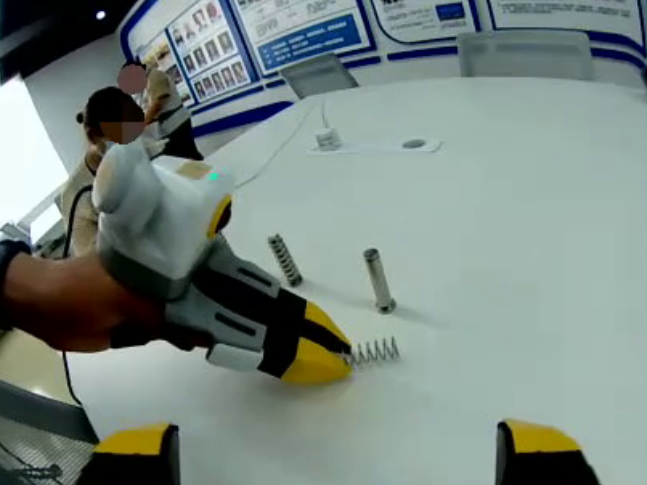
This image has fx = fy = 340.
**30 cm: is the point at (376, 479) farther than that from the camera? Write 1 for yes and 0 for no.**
0

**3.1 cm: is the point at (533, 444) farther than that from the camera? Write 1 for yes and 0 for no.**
1

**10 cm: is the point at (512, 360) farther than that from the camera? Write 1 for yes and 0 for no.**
1

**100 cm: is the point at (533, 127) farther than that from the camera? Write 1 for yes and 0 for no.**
0

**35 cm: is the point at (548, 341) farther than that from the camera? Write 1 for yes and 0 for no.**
0

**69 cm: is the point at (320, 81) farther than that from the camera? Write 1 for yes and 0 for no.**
1

